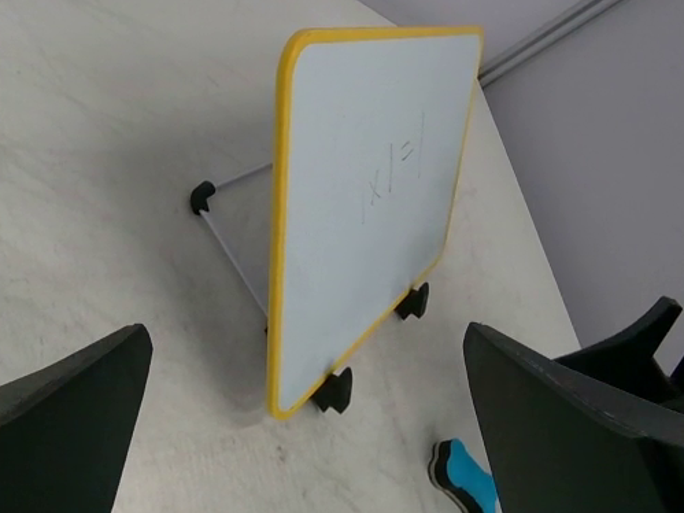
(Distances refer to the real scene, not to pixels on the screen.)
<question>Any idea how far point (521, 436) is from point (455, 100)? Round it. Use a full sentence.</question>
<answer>The distance from point (521, 436) to point (455, 100) is 37 cm.</answer>
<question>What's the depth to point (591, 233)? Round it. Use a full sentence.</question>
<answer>Point (591, 233) appears at a camera distance of 87 cm.</answer>
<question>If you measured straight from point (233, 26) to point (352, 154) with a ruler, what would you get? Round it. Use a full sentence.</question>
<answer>Between point (233, 26) and point (352, 154), the distance is 25 cm.</answer>
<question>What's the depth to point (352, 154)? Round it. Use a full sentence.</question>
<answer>Point (352, 154) lies at roughly 30 cm from the camera.</answer>
